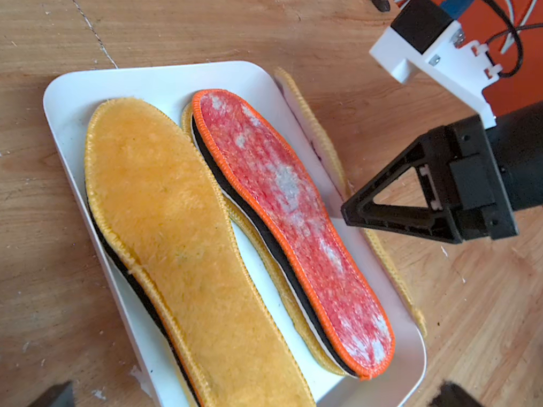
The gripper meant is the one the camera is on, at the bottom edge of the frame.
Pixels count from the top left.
Query: Tool tip moves 8 centimeters along its heading. Still short of the red-white insole near (296, 231) afterwards? Answer yes or no.
Result: yes
Query: Would the tool's pointing direction hit within 3.2 centimeters of the red-white insole near (296, 231)? Answer yes or no.
Result: no
Query: Along the direction of approach, how far does the amber insole near (186, 246) lie ahead of the tips?
Result: 11.6 centimeters
Query: Side offset from my fingertips to the amber insole near (186, 246)?
Result: 3.7 centimeters left
